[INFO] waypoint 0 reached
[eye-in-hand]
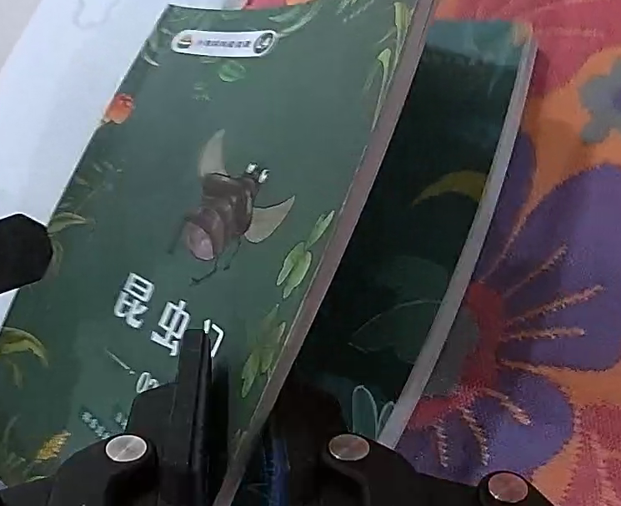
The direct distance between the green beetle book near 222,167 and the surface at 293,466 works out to 102 mm.
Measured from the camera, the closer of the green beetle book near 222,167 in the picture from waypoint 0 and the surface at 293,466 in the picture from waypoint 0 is the surface at 293,466 in the picture from waypoint 0.
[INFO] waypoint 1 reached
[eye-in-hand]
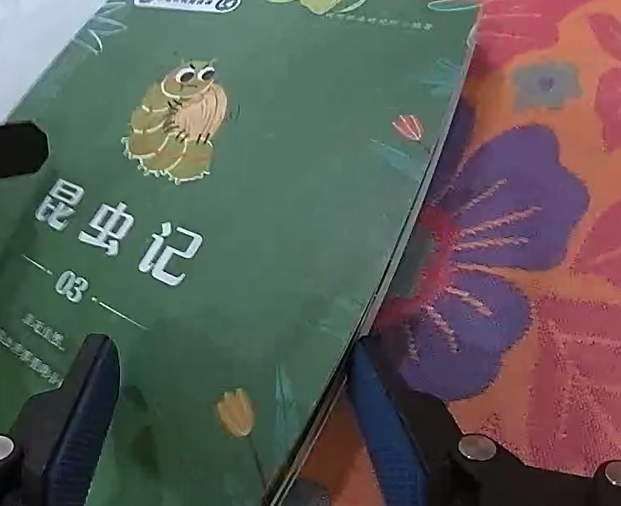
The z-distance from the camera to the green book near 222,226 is 142 mm.
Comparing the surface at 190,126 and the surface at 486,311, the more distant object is the surface at 190,126.
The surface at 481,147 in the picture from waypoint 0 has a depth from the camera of 128 mm.
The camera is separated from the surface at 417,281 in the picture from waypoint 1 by 142 mm.
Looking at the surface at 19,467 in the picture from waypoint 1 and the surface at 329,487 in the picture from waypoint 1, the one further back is the surface at 329,487 in the picture from waypoint 1.
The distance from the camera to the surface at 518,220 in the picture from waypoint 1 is 143 mm.
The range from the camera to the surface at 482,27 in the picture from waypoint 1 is 179 mm.
